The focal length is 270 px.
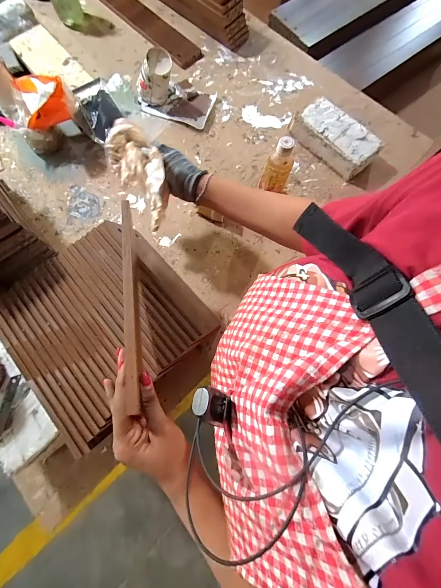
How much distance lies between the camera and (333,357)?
0.18 metres

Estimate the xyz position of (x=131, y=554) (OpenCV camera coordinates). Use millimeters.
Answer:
(-418, 1178, 1318)

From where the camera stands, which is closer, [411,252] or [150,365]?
[411,252]

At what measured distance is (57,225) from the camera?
618 millimetres

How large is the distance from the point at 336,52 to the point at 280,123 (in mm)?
1321

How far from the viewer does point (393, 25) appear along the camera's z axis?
63.64 inches

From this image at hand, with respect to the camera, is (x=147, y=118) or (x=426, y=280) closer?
(x=426, y=280)

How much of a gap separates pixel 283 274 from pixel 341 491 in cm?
16.6

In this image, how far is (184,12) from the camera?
743 millimetres

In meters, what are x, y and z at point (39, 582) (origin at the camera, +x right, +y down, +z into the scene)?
(-0.769, 1.197, 1.192)

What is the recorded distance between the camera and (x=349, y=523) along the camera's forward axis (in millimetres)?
150

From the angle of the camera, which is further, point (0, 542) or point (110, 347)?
point (0, 542)

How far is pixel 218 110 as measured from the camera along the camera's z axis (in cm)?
72.8

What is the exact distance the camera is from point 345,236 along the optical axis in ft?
0.71

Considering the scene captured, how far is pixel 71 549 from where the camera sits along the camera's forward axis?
1268mm

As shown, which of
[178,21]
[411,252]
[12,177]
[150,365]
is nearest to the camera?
[411,252]

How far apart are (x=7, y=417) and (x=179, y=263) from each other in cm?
41.1

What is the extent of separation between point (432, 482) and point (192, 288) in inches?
19.45

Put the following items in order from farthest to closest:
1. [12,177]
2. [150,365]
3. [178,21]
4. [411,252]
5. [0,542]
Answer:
[0,542] > [178,21] > [12,177] > [150,365] > [411,252]

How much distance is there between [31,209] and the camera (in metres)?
0.62

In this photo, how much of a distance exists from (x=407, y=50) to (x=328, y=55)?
0.49m

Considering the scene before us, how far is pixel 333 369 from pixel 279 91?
86.6 centimetres
